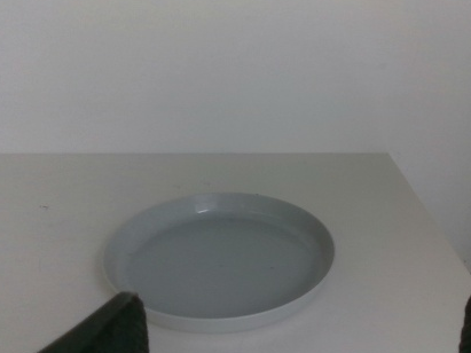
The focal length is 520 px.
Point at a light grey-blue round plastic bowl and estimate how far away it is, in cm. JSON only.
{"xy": [222, 256], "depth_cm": 44.0}
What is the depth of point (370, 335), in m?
0.36
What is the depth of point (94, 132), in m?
0.62
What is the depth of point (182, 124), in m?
0.62
